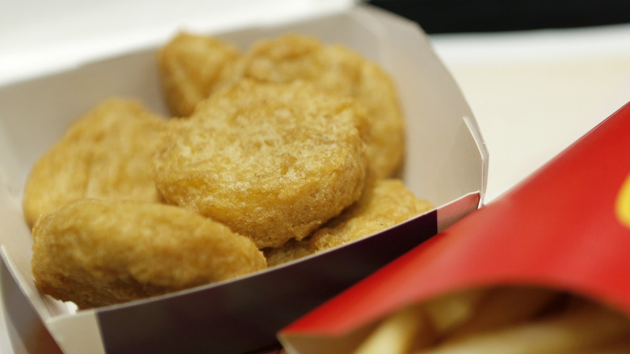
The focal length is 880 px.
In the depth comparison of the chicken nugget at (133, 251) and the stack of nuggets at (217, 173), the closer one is the chicken nugget.
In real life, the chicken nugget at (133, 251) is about 4.5 centimeters long.
